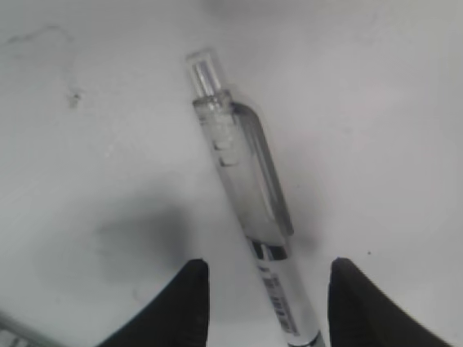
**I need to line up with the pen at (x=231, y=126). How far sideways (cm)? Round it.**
Left by 1 cm

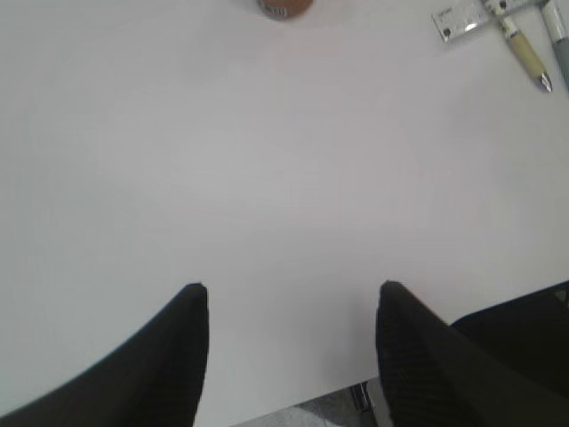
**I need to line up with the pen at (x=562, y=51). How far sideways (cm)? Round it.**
Right by 22 cm

